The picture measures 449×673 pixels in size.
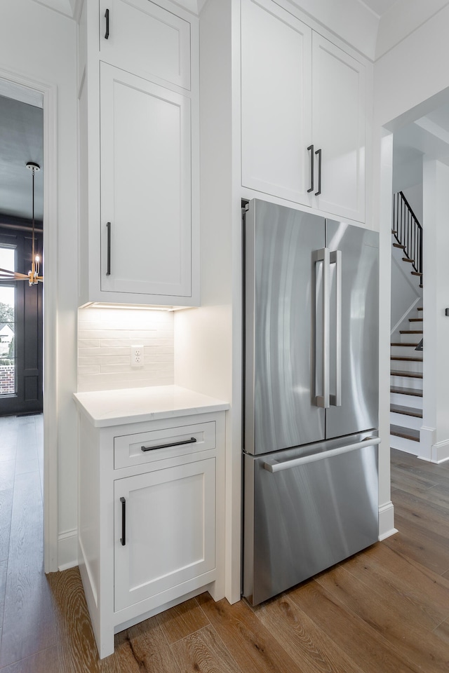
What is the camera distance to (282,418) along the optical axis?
1.58 m

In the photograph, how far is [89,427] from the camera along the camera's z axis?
4.94ft

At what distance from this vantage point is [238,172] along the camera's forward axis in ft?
5.13

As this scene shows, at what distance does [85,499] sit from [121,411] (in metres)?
0.55

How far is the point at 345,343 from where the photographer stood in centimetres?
182

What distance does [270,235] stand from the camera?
153 cm

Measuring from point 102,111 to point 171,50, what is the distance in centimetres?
53

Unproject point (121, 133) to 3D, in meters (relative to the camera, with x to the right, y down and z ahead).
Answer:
(-0.47, -0.92, 1.60)

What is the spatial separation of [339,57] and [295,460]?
7.04 ft

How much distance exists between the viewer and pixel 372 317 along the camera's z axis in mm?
1957

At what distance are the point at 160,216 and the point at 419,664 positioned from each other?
2090mm

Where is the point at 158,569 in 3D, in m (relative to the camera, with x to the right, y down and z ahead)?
(-0.27, 0.95, 1.43)

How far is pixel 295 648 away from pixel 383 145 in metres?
2.54

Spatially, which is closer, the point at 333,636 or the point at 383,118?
the point at 333,636

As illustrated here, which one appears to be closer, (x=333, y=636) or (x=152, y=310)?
(x=333, y=636)

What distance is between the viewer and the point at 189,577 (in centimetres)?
151

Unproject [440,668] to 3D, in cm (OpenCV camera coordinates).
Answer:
(78, 119, 127)

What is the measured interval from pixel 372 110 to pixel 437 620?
2.62 meters

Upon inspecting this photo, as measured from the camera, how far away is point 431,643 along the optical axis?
1367mm

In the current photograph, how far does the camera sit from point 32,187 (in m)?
4.33

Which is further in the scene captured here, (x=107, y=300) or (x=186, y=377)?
(x=186, y=377)
